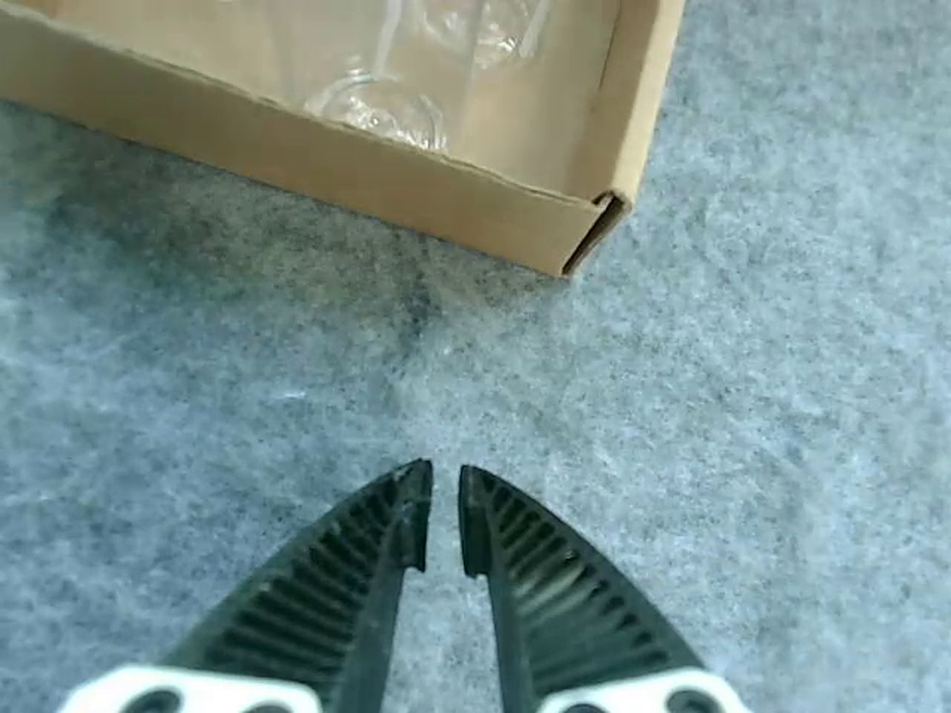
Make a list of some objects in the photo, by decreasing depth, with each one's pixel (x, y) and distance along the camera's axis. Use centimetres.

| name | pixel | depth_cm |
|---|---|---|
| clear glass cup | [510, 30] | 18.6 |
| cardboard box | [553, 153] | 17.8 |
| clear glass cup | [401, 70] | 17.6 |

